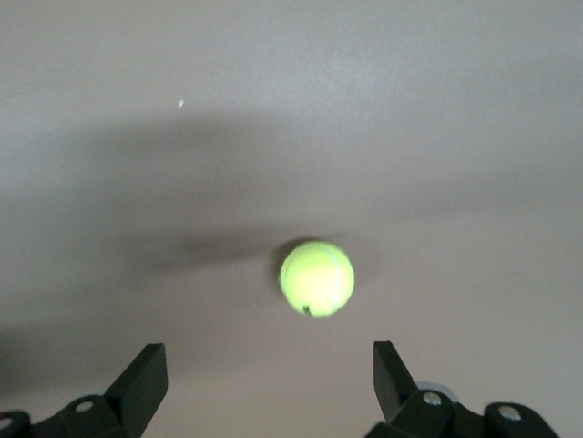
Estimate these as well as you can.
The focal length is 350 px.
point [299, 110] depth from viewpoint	12 in
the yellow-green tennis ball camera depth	12 in
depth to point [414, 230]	14 in
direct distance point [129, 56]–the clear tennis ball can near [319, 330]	can't see any clear tennis ball can
